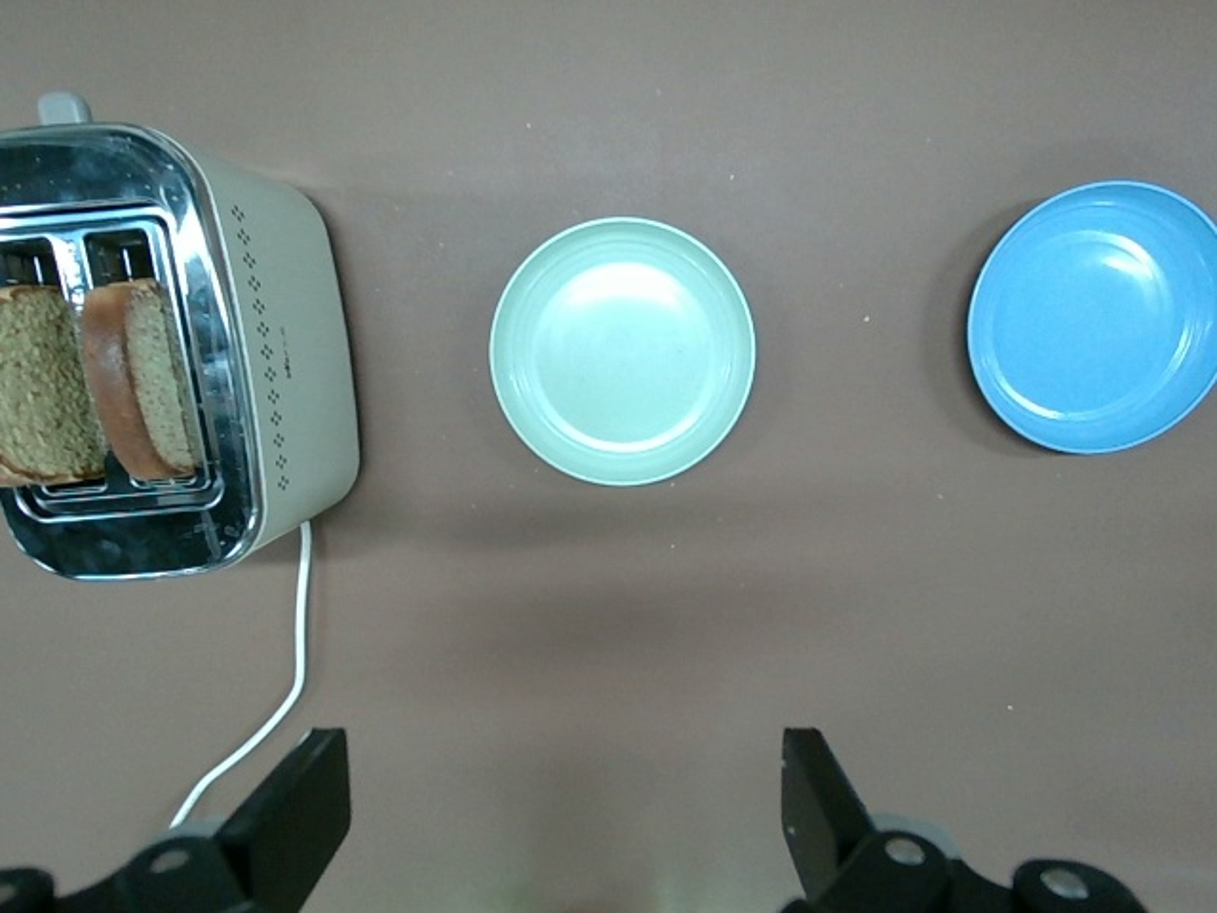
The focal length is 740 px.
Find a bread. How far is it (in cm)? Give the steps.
Pixel: (134, 352)
Opposite edges: (114, 283), (160, 478)
Size in the image = √((160 - 114)² + (478 - 283)²) = 200 px
Actual size ≈ 10.1 cm
Depth = focal length × actual size / size in the image = 740 × 10.1 / 200 = 37.4 cm
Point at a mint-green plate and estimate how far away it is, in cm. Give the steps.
Pixel: (622, 341)
Opposite edges: (622, 217), (622, 484)
Size in the image = 484 - 217 = 267 px
Actual size ≈ 20.0 cm
Depth = focal length × actual size / size in the image = 740 × 20.0 / 267 = 55.4 cm
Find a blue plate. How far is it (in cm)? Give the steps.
Pixel: (1092, 347)
Opposite edges: (1092, 185), (1092, 453)
Size in the image = 453 - 185 = 268 px
Actual size ≈ 20.0 cm
Depth = focal length × actual size / size in the image = 740 × 20.0 / 268 = 55.2 cm
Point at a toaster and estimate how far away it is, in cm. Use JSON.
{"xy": [107, 204], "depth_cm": 38.6}
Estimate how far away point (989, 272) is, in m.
0.549
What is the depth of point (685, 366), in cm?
57.0
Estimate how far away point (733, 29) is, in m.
0.534
